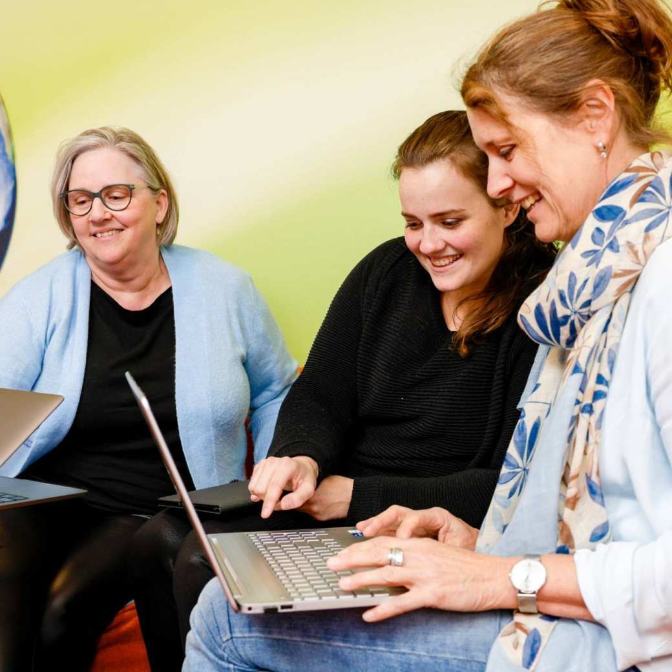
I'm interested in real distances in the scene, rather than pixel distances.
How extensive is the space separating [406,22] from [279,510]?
137 cm

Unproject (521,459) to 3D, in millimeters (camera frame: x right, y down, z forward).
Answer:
(253, 169, 1199)

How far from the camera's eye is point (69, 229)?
2.17m

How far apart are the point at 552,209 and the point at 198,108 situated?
5.11 ft

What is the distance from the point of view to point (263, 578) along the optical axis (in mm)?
1030

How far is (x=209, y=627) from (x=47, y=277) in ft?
4.10

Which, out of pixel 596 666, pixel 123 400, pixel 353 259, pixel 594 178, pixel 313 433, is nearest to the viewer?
pixel 596 666

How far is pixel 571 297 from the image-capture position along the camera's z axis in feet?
3.62

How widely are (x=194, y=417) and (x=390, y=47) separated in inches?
43.1

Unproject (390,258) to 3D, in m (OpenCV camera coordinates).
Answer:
(0.11, -0.15, 1.73)

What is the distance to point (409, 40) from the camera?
7.50 ft

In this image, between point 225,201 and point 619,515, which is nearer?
point 619,515

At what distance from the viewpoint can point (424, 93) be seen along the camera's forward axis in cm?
229

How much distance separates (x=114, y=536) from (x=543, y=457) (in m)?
1.04

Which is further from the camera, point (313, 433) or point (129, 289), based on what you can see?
point (129, 289)

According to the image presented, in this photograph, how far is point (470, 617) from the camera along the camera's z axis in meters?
1.01

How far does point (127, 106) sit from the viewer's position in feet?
8.42

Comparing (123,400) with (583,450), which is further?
(123,400)

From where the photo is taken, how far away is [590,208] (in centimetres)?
117

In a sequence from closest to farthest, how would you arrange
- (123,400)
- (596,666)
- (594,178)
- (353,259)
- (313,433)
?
(596,666) < (594,178) < (313,433) < (123,400) < (353,259)

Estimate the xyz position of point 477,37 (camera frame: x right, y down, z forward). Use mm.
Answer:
(358, -755, 2221)

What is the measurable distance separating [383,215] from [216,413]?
717 mm

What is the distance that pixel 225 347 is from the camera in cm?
209
